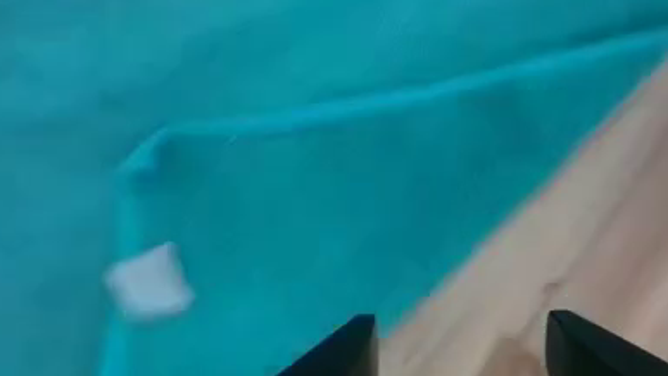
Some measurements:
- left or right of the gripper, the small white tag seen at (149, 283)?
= left
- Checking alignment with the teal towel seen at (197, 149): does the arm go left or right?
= left
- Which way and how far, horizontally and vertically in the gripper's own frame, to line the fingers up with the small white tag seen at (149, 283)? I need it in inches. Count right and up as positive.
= -3.8, -0.9
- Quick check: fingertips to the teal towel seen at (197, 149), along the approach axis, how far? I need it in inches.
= 3.9
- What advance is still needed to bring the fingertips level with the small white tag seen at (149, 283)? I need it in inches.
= 3.0
